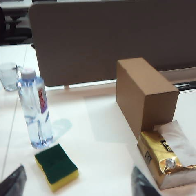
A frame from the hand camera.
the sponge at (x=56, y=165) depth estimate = 44.5 centimeters.
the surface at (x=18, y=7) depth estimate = 298.4 centimeters.
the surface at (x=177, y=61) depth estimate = 87.9 centimeters.
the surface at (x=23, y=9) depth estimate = 301.1 centimeters.
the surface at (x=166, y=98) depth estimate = 46.6 centimeters.
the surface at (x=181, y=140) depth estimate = 47.4 centimeters.
